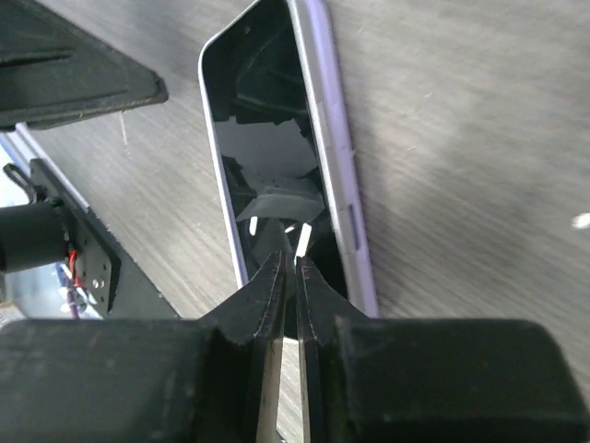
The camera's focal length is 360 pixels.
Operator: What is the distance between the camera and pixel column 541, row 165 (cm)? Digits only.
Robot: 11
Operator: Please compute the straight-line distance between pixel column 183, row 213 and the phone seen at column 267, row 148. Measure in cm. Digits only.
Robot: 10
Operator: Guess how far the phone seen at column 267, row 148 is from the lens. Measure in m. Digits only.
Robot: 0.16
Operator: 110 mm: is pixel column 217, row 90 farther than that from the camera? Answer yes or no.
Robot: Yes.
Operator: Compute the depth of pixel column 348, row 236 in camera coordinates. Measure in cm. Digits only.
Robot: 15
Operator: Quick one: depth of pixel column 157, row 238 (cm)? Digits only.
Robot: 27
